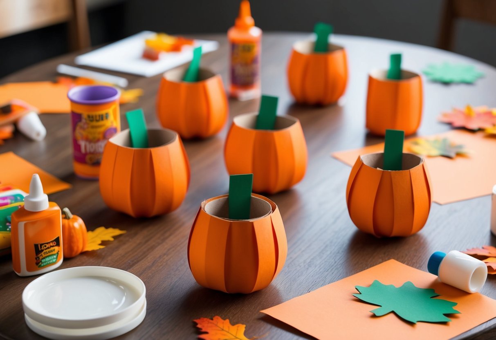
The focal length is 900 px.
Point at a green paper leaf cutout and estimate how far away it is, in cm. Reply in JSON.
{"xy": [407, 302], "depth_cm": 74.3}
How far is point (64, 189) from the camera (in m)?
0.939
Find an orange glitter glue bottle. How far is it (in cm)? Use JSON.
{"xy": [37, 233], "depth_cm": 75.6}
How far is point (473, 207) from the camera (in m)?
0.913
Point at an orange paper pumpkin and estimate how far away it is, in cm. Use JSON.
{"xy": [237, 246], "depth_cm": 73.0}
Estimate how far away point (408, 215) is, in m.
0.829
